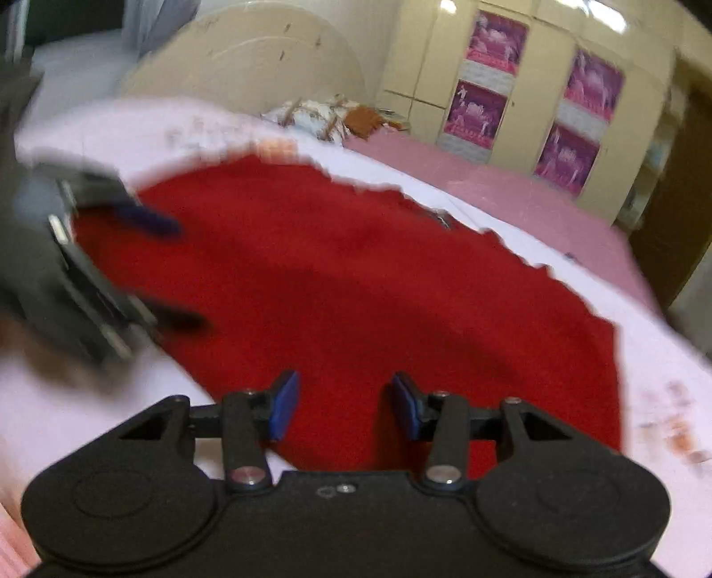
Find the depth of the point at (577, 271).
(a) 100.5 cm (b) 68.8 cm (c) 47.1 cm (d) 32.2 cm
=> (d)
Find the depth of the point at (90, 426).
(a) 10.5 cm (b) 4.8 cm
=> (a)
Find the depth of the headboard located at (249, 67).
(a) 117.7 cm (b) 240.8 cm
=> (a)
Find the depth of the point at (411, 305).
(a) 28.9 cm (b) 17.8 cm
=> (b)
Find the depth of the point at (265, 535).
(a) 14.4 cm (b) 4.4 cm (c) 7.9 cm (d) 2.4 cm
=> (b)
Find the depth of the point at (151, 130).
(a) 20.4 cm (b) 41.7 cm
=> (b)
